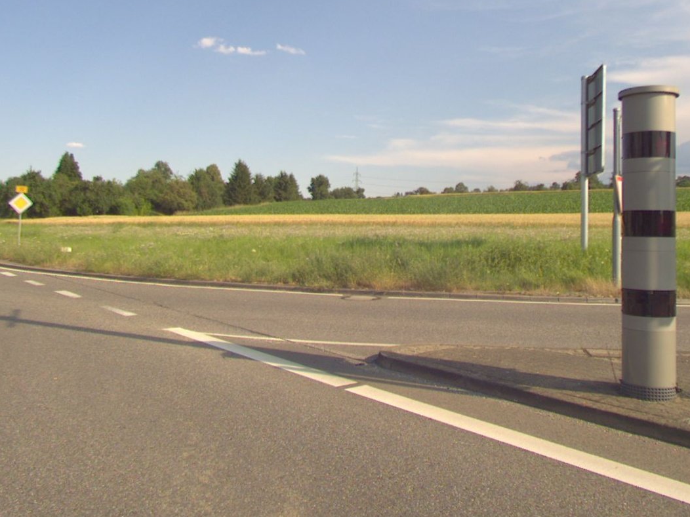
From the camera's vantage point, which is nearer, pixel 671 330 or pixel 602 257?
pixel 671 330

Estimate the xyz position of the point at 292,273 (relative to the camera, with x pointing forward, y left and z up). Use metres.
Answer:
(14.44, 1.12, -0.31)

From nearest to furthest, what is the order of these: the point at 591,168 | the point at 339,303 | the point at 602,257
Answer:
the point at 339,303 < the point at 602,257 < the point at 591,168

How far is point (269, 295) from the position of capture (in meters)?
13.2

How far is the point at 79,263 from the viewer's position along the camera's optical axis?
785 inches

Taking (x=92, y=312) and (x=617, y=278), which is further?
(x=617, y=278)

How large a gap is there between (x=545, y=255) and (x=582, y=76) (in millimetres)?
4667

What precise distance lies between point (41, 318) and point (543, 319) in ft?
25.1

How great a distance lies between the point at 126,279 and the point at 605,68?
492 inches

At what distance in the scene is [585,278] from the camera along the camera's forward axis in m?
13.5

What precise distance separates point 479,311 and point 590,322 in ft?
6.06

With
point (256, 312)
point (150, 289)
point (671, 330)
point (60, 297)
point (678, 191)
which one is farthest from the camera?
point (150, 289)

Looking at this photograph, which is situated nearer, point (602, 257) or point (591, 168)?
point (602, 257)

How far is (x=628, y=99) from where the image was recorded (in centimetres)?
506

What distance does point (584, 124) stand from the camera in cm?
1724

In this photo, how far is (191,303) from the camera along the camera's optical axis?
1207 cm

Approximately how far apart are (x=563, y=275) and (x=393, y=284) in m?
3.71

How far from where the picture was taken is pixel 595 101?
630 inches

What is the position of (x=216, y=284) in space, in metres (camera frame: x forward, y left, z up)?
(14.72, 2.84, -0.55)

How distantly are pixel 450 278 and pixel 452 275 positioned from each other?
0.23 meters

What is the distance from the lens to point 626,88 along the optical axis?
503cm

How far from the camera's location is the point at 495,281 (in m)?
13.8

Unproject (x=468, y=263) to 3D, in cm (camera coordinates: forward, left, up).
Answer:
(1342, -256, -10)
